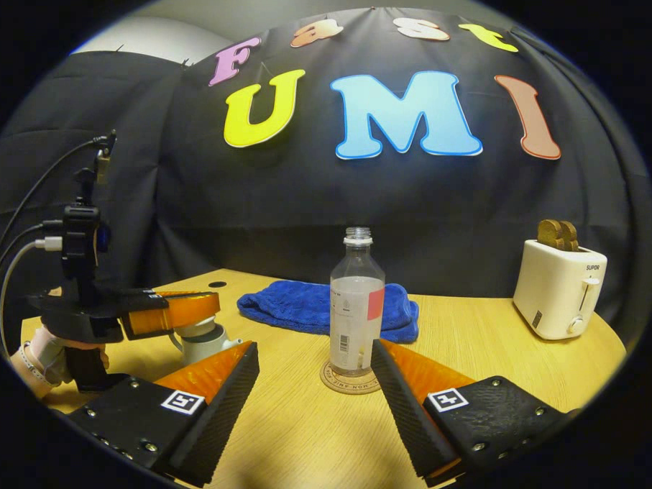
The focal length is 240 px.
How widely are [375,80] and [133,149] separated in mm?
989

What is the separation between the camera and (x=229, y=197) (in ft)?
2.37

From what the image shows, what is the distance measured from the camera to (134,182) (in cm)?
66.7

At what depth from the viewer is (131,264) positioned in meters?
0.70

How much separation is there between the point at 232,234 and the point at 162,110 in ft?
2.53

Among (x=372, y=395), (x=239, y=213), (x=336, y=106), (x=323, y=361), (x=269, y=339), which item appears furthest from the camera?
(x=239, y=213)

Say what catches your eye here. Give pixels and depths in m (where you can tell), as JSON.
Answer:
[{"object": "clear water bottle", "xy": [357, 306]}, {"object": "wooden table", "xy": [477, 342], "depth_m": 0.284}, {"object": "white toaster", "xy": [560, 291]}, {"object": "round cork coaster", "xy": [348, 380], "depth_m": 0.235}, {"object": "blue towel", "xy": [326, 309]}, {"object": "white teapot lid", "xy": [195, 329], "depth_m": 0.211}]

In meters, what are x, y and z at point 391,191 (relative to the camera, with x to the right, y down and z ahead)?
(0.159, -0.144, 0.528)

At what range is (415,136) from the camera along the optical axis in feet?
1.57

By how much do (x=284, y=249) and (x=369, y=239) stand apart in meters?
0.46

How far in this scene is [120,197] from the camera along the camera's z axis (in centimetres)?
65.8

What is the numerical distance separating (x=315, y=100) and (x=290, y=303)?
63.8cm

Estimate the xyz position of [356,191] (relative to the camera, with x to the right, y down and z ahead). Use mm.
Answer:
(77, -151, 563)

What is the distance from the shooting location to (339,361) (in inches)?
9.53

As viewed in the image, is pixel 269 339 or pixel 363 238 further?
pixel 269 339

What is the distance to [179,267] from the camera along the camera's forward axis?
29.19 inches

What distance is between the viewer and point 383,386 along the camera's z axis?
10.8cm

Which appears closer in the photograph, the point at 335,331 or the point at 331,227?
the point at 335,331
